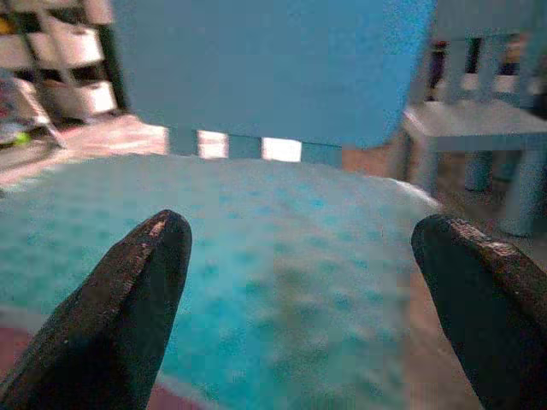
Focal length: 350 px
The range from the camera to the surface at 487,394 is 2.9 inches.
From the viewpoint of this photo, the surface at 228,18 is 13.7 inches away.
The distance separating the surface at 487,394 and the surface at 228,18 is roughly 14.4 inches.
